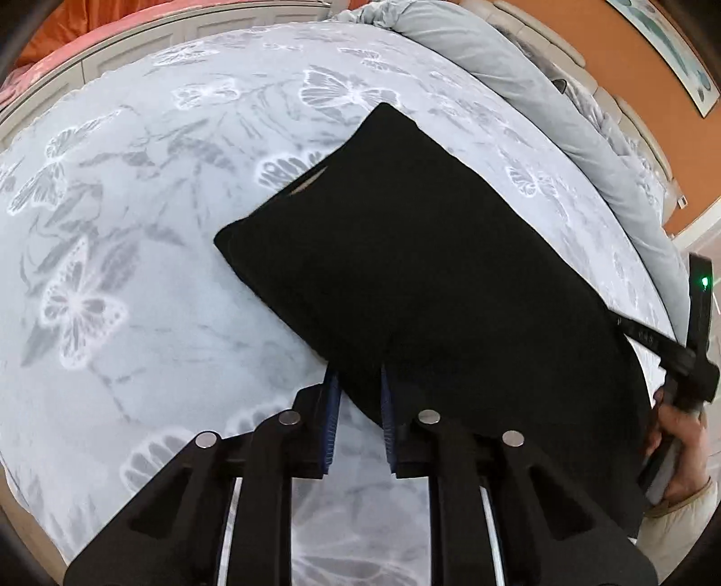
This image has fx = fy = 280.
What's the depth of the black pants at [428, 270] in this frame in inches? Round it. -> 6 in.
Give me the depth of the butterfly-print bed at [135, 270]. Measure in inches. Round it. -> Roughly 4 in from the viewpoint.
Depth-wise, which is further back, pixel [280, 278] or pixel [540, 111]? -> pixel [540, 111]
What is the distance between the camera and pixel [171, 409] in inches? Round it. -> Around 4 in.
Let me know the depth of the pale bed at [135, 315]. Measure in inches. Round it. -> Around 4 in.
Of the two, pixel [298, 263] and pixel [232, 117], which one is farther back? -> Pixel [232, 117] is deeper.
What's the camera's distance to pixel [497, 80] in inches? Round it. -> Somewhere near 22 in.
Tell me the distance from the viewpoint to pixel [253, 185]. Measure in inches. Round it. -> I'd estimate 6 in.
